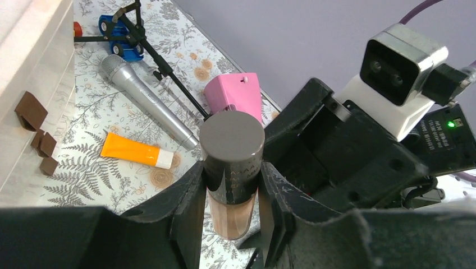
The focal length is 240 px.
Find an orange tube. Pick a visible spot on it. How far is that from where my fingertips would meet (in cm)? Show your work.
Where the fingertips would meet: pixel (235, 167), depth ≈ 14.9 cm
Orange tube: pixel (123, 148), depth ≈ 41.7 cm
Forward = object depth − fingertip depth = 41.7 − 14.9 = 26.8 cm
Right of the fingertips ≈ -19.9 cm
Down from the fingertips ≈ 0.2 cm
Straight-line distance = √(forward² + right² + down²) = √(26.8² + (-19.9)² + 0.2²) = 33.4 cm
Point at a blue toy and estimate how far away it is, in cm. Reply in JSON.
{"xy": [121, 49], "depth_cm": 46.6}
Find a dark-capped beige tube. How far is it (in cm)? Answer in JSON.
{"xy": [232, 131], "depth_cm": 11.0}
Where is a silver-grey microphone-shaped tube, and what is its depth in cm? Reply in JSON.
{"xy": [118, 69], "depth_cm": 43.8}
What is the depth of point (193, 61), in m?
0.602
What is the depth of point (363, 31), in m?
0.542
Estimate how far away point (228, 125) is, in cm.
11.1
